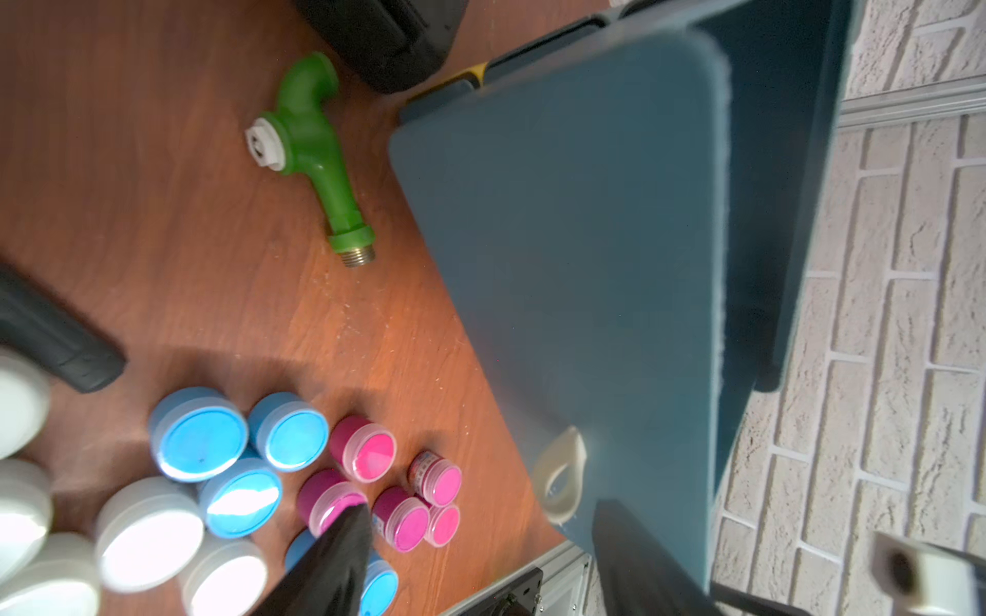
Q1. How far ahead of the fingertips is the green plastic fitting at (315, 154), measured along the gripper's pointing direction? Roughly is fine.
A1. About 14 cm, forward only.

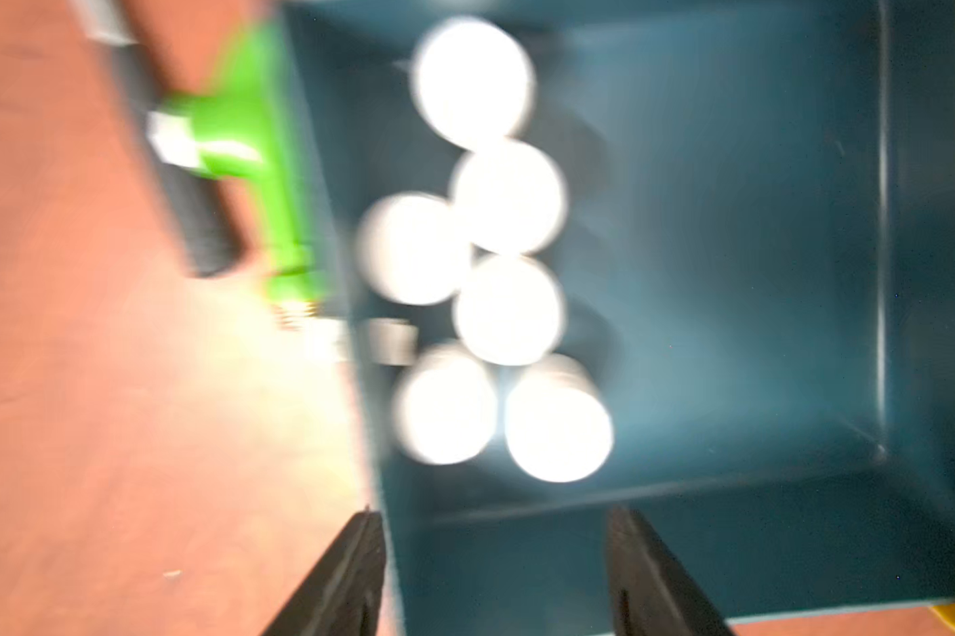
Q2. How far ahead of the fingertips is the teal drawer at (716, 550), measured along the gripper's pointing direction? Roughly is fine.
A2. About 5 cm, forward only.

